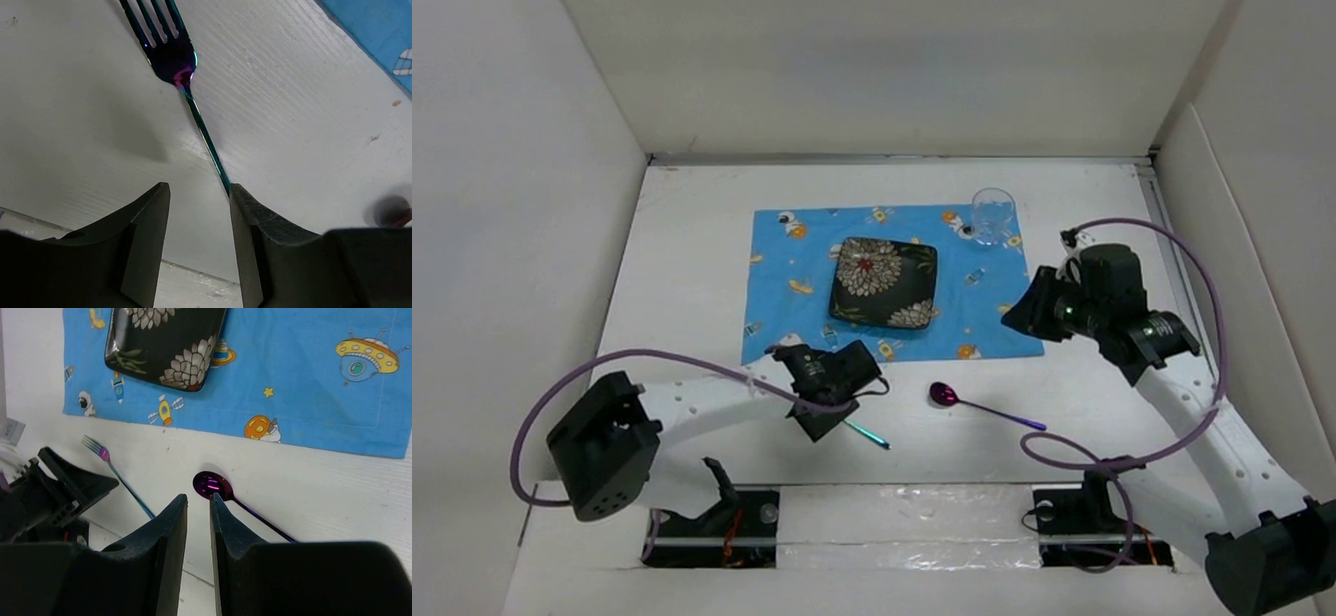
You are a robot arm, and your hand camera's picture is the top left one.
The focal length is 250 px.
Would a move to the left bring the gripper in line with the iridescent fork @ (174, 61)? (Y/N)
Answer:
Y
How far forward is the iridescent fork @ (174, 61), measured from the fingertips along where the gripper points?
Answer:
39 mm
